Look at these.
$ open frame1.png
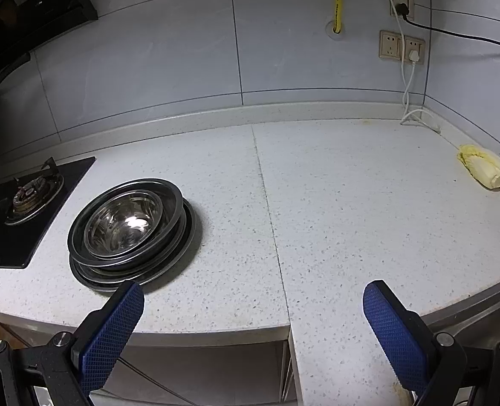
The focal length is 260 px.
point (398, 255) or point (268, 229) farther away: Point (268, 229).
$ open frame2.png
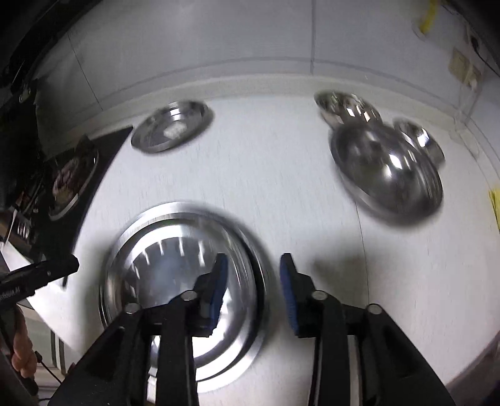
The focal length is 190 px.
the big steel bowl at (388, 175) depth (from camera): 234 millimetres.
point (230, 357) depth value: 138 millimetres.
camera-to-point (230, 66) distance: 327 millimetres.
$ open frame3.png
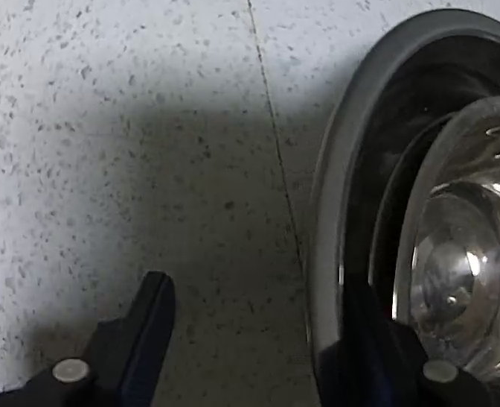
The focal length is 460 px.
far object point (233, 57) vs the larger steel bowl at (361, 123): Point (233, 57).
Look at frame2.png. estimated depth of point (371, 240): 201 millimetres.
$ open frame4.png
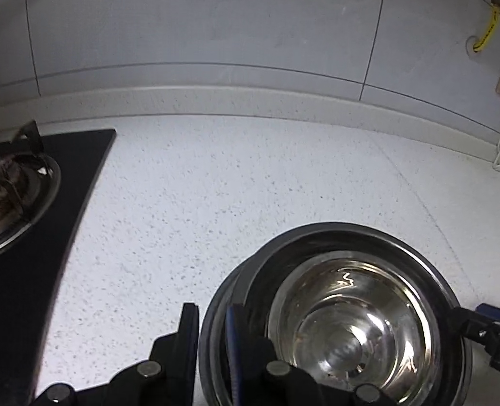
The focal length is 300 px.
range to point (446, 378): 142 millimetres.
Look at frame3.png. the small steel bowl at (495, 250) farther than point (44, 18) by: 46 millimetres.
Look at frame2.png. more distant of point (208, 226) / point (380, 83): Point (380, 83).
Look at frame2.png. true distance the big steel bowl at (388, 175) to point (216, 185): 257 millimetres.
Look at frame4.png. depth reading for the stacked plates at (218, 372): 141 millimetres.
